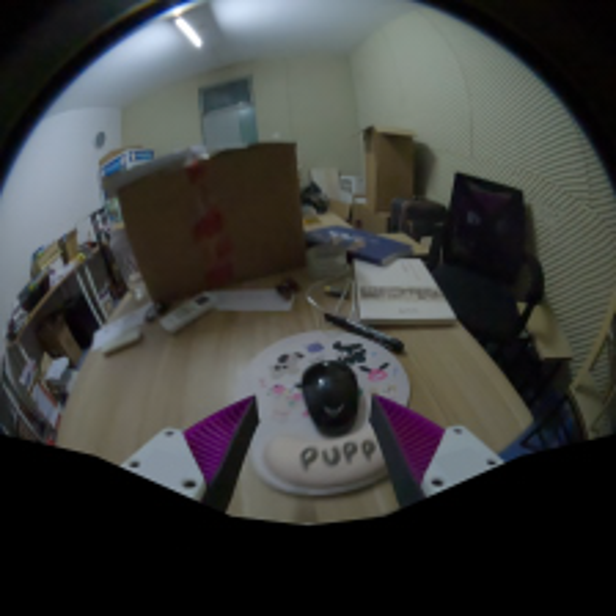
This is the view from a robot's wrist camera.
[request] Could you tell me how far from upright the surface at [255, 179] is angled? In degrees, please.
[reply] 1
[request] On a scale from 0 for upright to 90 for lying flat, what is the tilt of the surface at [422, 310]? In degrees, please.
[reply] 89
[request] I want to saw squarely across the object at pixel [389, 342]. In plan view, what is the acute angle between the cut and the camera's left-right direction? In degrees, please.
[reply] 44
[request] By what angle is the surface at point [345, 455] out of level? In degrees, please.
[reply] 2
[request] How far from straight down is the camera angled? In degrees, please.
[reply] 55
